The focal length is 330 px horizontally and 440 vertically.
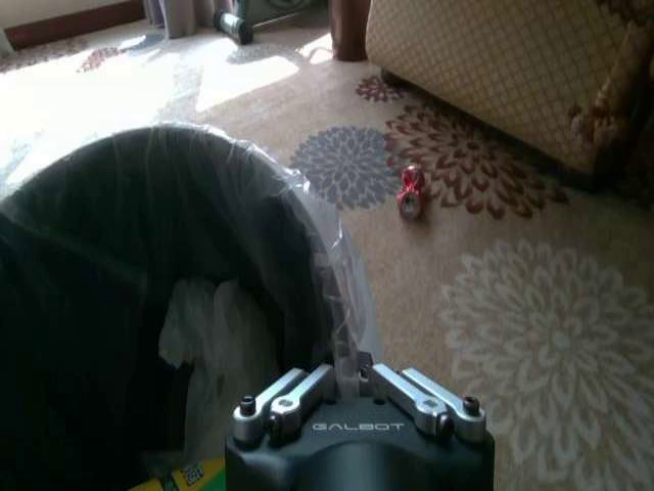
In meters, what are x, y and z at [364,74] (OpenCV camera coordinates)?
(0.143, -0.553, 1.373)

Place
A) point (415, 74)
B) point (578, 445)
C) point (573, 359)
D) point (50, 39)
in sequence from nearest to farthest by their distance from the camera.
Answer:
point (578, 445), point (573, 359), point (415, 74), point (50, 39)

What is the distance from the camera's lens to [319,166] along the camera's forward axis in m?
0.997

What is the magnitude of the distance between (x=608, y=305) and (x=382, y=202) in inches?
19.70

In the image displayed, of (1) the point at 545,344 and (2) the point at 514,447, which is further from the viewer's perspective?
(1) the point at 545,344

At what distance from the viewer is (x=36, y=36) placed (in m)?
1.960

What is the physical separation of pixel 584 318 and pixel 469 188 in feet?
1.170

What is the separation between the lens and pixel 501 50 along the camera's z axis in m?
0.875

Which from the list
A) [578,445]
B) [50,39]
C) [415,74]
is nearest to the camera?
[578,445]

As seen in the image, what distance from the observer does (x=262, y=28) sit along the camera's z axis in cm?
185.3

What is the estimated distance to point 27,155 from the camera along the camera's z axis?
1175mm

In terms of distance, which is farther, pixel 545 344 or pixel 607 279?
pixel 607 279

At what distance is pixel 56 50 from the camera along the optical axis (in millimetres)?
1895

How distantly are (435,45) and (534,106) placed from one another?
1.114 ft

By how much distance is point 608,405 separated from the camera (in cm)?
53.2

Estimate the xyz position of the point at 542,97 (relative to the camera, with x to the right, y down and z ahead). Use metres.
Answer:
(0.528, -0.287, 0.817)

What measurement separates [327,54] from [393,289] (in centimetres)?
112.9

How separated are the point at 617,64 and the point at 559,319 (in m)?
0.376

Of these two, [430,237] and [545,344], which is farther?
[430,237]

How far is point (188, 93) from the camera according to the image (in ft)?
4.611

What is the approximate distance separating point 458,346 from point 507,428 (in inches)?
5.04

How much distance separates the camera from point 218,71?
1530 mm

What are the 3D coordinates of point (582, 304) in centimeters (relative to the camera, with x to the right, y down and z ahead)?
(49.9, 7.8, 64.6)
